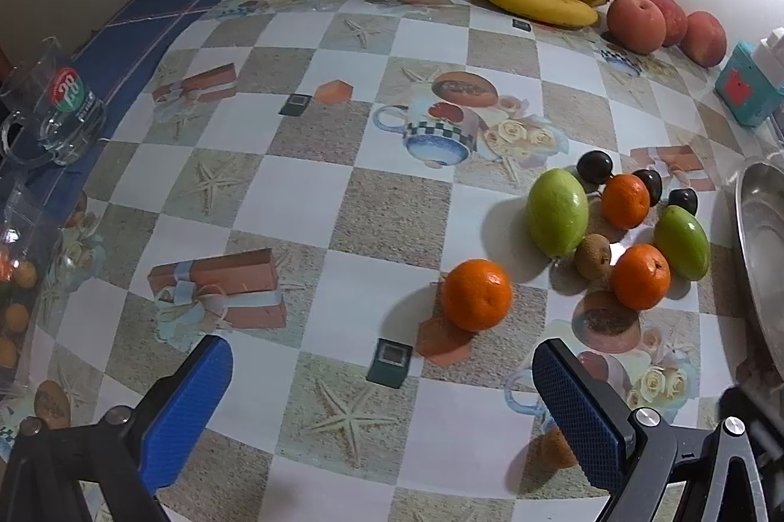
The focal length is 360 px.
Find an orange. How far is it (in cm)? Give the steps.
Location: (476, 289)
Edge pixels: (450, 321), (502, 269)
Size in the image = sqrt((502 - 450)^2 + (321 - 269)^2) = 74 px
True size ≈ 3.6 cm
Depth = focal length * true size / size in the image = 360 * 3.6 / 74 = 17.5 cm
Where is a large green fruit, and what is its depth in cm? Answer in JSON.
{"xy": [557, 204], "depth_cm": 18.0}
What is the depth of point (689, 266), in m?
0.17
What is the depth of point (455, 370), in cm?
17.6
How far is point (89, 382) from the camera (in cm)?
17.2
